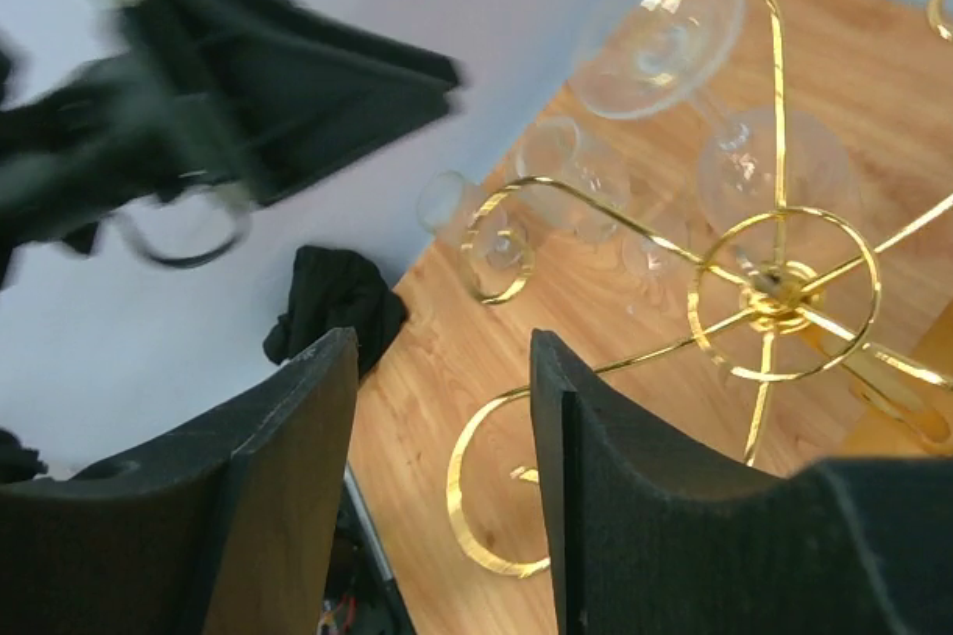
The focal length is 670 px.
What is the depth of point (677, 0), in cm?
25.0
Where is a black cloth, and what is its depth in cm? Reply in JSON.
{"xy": [343, 298], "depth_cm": 83.1}
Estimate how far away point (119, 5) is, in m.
0.231
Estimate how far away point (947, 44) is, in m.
0.523
